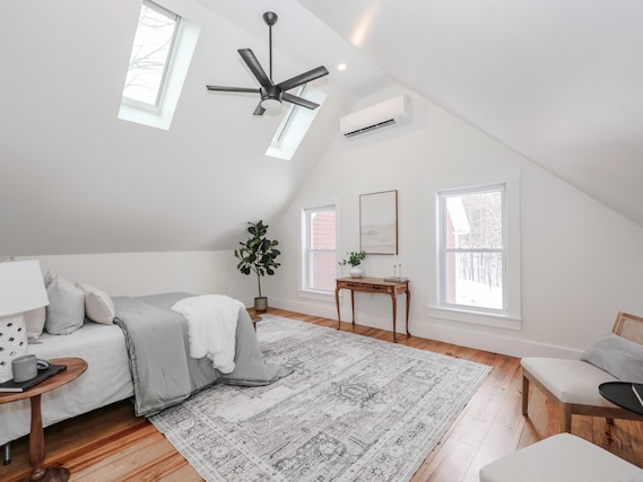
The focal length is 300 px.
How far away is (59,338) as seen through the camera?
2.06m

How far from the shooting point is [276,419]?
2144 mm

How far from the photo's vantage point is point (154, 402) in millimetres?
2172

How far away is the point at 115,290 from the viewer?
4283 mm

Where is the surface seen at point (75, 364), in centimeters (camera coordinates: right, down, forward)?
(-151, 75, 179)

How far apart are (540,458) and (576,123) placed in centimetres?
157

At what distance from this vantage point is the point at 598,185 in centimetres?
242

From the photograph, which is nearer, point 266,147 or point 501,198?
point 501,198

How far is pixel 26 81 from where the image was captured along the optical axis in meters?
2.40

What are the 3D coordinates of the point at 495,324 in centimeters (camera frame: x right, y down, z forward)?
(197, 95, 349)

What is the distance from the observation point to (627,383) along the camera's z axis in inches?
67.4

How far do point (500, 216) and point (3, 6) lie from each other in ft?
15.5

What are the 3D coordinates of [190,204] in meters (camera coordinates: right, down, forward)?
(-1.91, -0.52, 4.30)

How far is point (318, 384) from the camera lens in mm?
2680

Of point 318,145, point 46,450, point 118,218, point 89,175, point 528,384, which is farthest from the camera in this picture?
point 318,145

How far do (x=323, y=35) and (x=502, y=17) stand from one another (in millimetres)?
2547

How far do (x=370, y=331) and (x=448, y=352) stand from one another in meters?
1.11

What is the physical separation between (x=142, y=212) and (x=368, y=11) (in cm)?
375

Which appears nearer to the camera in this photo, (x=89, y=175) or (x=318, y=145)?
(x=89, y=175)

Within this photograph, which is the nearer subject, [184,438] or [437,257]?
[184,438]

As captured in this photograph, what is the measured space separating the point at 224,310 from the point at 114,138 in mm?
2179

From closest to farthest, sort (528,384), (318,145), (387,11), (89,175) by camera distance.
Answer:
(387,11)
(528,384)
(89,175)
(318,145)

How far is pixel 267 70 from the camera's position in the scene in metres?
3.54
